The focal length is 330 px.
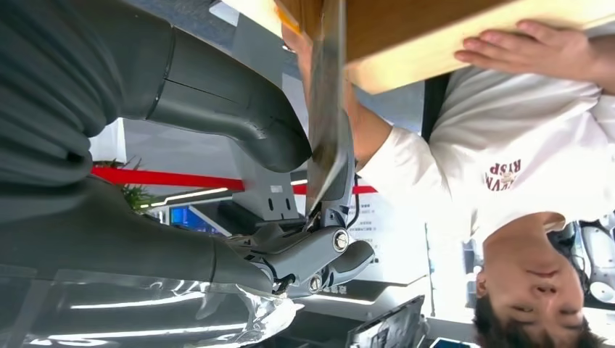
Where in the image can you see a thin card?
(328,109)

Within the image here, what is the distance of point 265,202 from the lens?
1346 mm

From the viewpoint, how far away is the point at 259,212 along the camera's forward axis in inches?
52.23

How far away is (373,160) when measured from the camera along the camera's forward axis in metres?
0.646

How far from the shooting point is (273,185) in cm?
140.0

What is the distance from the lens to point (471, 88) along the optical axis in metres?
0.740
